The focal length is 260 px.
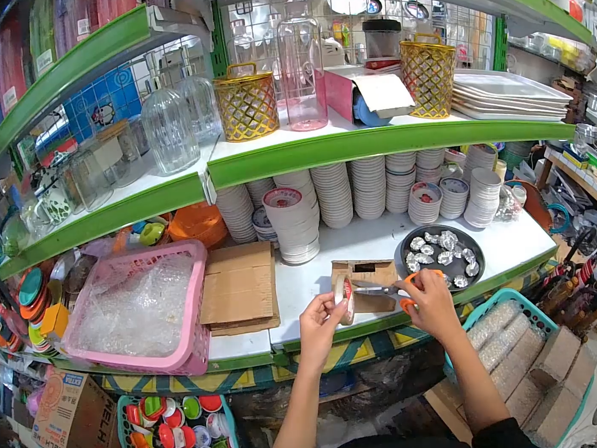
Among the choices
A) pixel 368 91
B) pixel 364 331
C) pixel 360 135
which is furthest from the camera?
pixel 364 331

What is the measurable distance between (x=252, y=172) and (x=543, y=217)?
52.89 inches

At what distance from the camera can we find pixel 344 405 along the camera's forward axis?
3.265ft

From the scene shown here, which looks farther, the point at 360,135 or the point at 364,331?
the point at 364,331

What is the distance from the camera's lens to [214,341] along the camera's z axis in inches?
20.90

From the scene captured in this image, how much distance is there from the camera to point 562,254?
24.95 inches

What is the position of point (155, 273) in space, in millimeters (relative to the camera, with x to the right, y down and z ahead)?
(-309, 102, 489)

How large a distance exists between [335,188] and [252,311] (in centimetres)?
35.4

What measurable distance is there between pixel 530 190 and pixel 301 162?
1.21m

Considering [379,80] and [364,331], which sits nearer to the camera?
[379,80]

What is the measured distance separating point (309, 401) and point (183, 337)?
23.6cm

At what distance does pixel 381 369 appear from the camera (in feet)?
2.47

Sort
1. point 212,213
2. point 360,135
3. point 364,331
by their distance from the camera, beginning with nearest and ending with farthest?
point 360,135 → point 364,331 → point 212,213

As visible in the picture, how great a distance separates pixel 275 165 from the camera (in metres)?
0.37

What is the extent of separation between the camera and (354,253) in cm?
65.2

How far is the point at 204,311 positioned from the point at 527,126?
2.549ft

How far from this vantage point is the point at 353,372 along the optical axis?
2.468 feet

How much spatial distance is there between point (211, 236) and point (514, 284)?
0.92 metres

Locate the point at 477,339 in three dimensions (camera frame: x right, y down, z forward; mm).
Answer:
(427, 288, 478)

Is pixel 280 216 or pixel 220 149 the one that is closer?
pixel 220 149

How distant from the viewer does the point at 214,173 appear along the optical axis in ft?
1.19

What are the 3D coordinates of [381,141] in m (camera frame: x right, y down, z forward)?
(0.123, -0.126, 0.366)

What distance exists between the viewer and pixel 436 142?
0.36m
